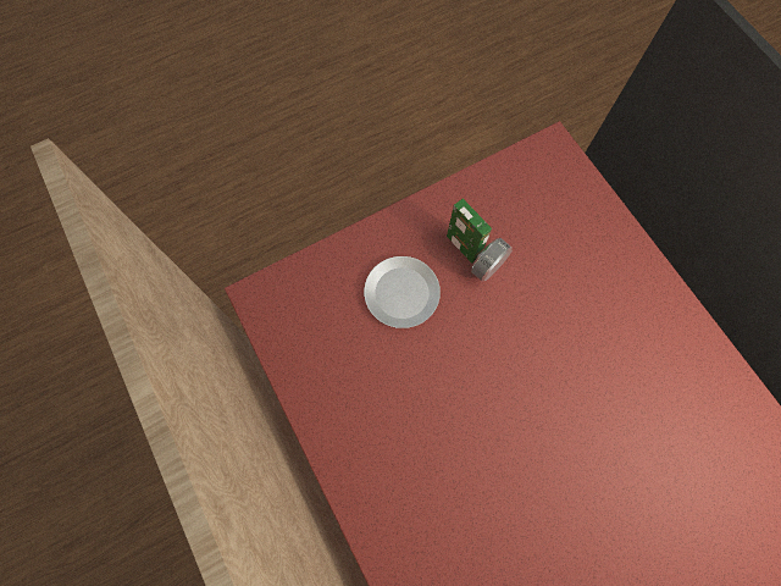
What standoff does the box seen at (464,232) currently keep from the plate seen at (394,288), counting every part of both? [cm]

~7.3 centimeters.

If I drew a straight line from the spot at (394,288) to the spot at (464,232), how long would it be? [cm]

~17.2 centimeters.

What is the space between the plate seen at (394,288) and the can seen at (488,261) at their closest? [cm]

~6.5 centimeters.

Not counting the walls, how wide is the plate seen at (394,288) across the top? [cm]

~14.4 centimeters.

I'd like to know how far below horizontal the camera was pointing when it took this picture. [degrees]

~71°.

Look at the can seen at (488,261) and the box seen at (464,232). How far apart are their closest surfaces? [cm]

~0.8 centimeters.

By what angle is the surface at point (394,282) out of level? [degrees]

~0°.

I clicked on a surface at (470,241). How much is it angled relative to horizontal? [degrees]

~90°.

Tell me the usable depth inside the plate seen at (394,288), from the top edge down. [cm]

~0.9 centimeters.

